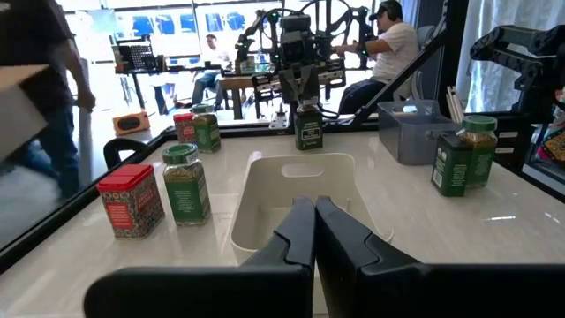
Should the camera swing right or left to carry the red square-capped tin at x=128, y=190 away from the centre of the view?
right
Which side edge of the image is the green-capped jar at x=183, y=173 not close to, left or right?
right
